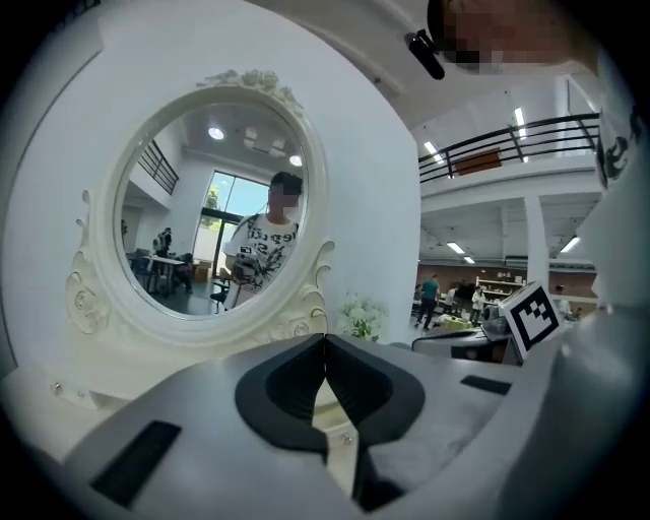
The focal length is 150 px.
Input: What is the depth separation between point x=326, y=371 and point x=320, y=327, the farther of the two? Use mm. Reply in plain English.
Output: 277 mm.
Input: Give me the depth of point x=406, y=247. Use mm. Reply in plain English.
Output: The depth is 684 mm.
Input: how far between point x=406, y=247 and point x=326, y=371
Use mm. Reply in plain English.
Output: Close to 718 mm.
Input: How far does the camera sit from point x=378, y=235? Use mm. Reply in plain English.
Output: Maybe 544 mm.
Input: the depth at point x=397, y=183? Use mm. Reply in plain English.
Output: Estimated at 641 mm.
Input: How far does the camera sit from point x=456, y=277? Use mm. Reply in plain English.
Output: It's about 4356 mm away.
Input: How far would I have to move to get from point x=320, y=327 to point x=456, y=277 in a straight line? Use mm. Reply in plain English.
Output: roughly 6060 mm
Input: What's the distance from my viewpoint to point x=311, y=139? Use mm. Reply in plain English.
Output: Close to 340 mm.
